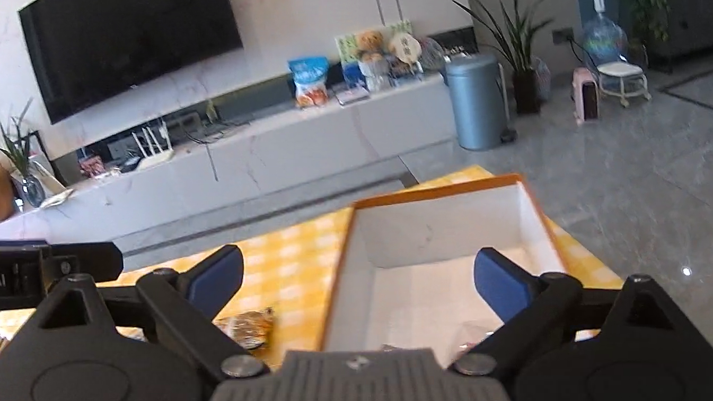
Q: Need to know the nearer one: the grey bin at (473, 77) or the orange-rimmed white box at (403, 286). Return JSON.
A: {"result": "orange-rimmed white box"}
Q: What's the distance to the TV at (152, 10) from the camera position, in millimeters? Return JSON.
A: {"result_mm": 1638}
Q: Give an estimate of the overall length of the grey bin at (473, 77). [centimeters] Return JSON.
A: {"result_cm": 42.5}
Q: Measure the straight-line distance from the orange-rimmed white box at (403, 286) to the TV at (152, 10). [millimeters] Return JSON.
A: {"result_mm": 1787}
